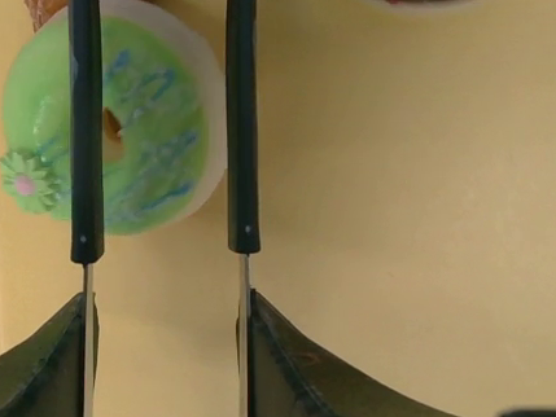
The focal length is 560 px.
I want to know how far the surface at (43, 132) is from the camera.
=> 5.3 inches
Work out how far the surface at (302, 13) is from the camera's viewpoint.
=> 6.6 inches
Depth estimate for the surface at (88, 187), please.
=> 4.6 inches
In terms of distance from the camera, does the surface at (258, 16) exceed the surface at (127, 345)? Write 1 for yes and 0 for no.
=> 0
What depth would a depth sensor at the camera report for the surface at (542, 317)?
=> 7.1 inches
